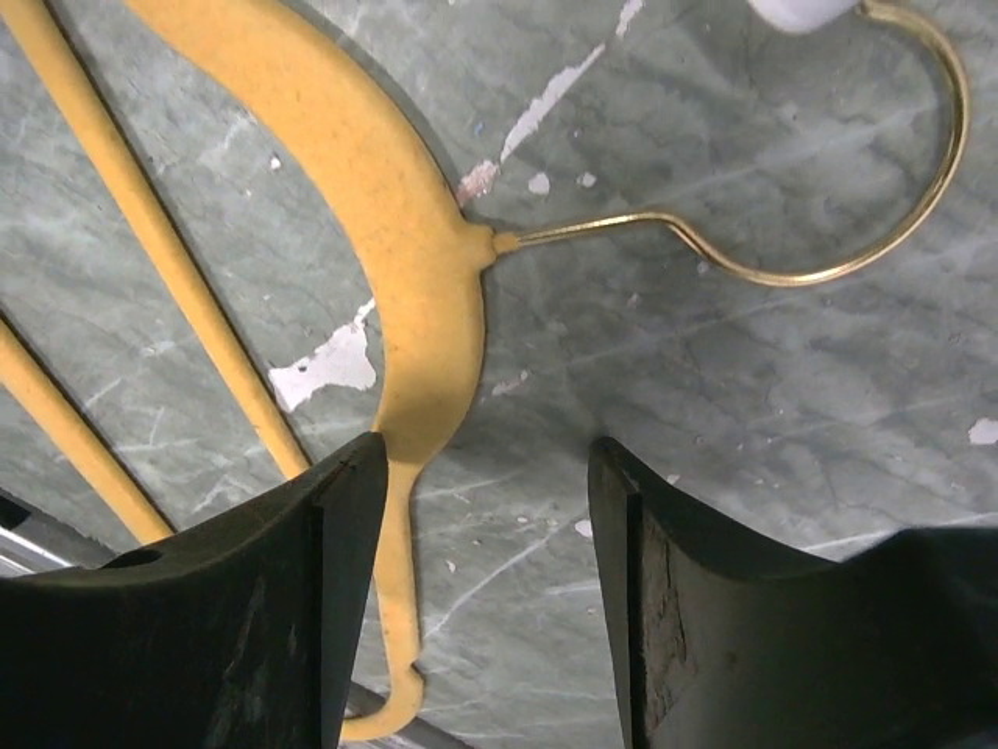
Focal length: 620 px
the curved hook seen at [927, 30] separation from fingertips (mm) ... 111
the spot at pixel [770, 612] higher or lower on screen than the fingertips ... lower
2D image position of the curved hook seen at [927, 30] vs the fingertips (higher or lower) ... higher
